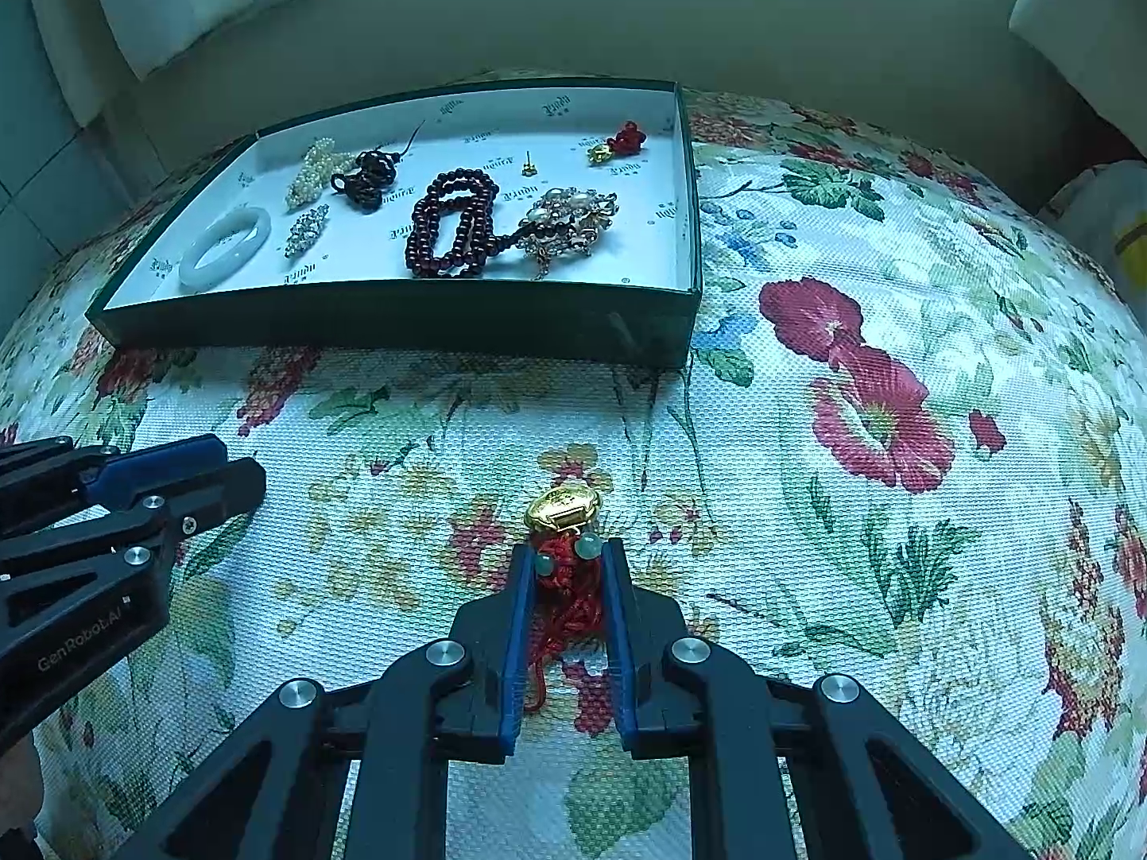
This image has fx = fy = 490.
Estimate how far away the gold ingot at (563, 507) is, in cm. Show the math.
True size ≈ 2.2 cm
Edge pixels: (523, 517), (600, 498)
Size in pixels = √((600 − 523)² + (517 − 498)²) = 79 px
Distance = focal length × true size ÷ size in pixels = 490 × 2.2 ÷ 79 = 13.6 cm
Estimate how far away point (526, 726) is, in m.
0.107
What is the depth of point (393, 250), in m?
0.208
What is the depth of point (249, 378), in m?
0.176
